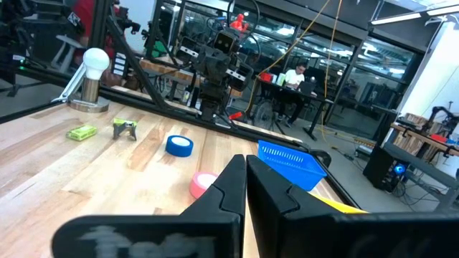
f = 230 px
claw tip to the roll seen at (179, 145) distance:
42.0 cm
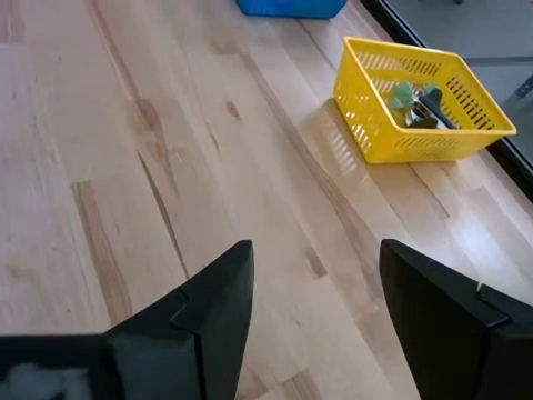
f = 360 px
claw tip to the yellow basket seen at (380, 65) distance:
29.7 cm
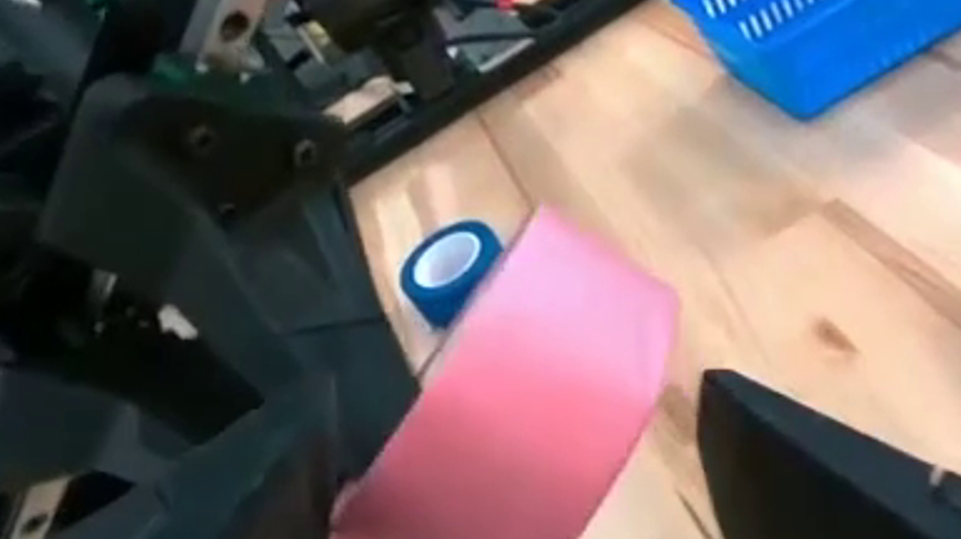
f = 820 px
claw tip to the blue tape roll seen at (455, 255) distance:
34.8 cm
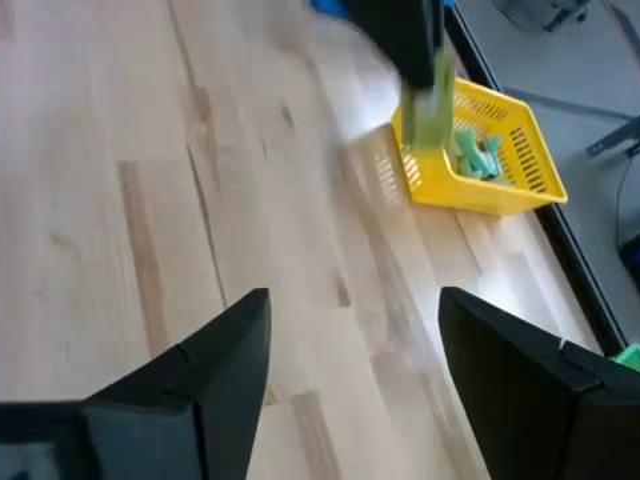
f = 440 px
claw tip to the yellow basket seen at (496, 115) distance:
38.5 cm
